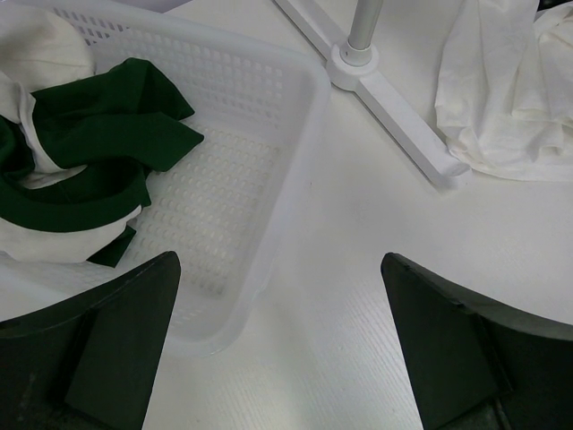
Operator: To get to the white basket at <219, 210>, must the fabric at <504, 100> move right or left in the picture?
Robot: left
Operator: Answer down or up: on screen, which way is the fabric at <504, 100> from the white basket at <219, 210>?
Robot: up
